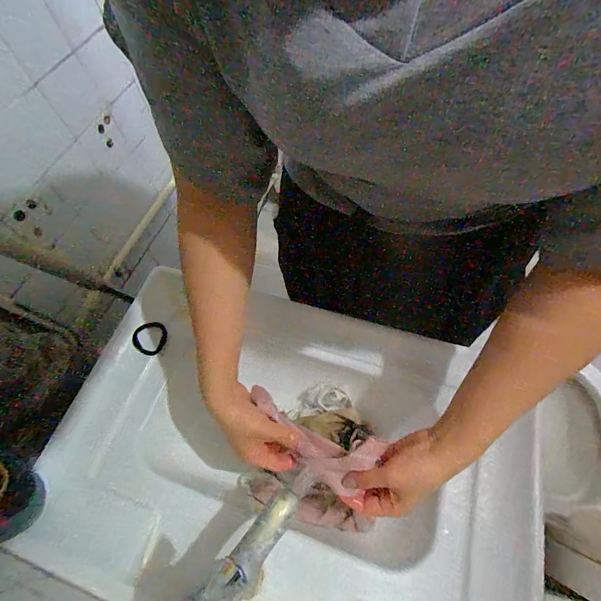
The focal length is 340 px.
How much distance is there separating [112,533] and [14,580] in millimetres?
89

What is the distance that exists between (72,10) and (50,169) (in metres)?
0.288

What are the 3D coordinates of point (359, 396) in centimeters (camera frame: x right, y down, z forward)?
(8.9, 14.6, 51.4)

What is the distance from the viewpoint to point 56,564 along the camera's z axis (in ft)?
1.196

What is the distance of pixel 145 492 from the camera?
0.439m

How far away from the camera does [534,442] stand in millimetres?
404

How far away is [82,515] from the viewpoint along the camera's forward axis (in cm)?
40.1

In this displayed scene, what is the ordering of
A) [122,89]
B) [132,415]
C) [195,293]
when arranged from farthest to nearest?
[122,89], [132,415], [195,293]

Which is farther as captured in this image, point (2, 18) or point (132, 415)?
point (2, 18)

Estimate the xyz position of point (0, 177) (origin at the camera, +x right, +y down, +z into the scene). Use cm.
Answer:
(-49.9, -20.5, 56.5)

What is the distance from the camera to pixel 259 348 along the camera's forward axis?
0.525 m

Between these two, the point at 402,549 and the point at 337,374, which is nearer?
the point at 402,549

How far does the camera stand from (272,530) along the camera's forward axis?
1.023 feet

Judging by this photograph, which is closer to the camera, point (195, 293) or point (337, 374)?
point (195, 293)

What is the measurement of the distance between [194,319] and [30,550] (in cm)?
29.9

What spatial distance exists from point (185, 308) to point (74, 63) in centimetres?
53.0

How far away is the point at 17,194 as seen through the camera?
59.7cm

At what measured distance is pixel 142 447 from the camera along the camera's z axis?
464mm

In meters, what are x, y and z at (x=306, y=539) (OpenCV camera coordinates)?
(0.007, 0.306, 0.436)

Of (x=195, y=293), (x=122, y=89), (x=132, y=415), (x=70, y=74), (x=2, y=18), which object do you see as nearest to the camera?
(x=195, y=293)

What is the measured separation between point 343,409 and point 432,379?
0.137 metres

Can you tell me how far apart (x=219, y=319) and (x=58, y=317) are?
0.229 meters

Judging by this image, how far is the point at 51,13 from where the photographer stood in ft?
1.945
